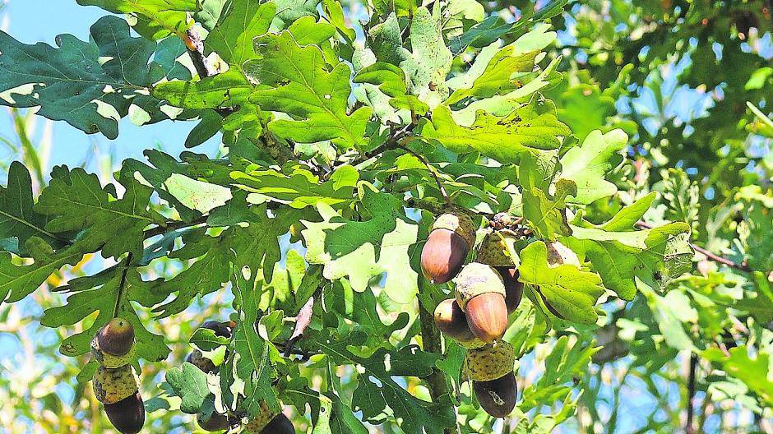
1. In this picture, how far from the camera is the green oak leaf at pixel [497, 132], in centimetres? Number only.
44
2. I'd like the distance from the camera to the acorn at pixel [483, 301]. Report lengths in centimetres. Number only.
43
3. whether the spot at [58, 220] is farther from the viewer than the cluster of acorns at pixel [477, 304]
yes
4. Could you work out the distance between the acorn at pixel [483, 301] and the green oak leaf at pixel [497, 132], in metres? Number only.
0.06
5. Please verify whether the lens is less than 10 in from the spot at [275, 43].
no
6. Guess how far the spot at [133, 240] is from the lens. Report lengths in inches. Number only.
20
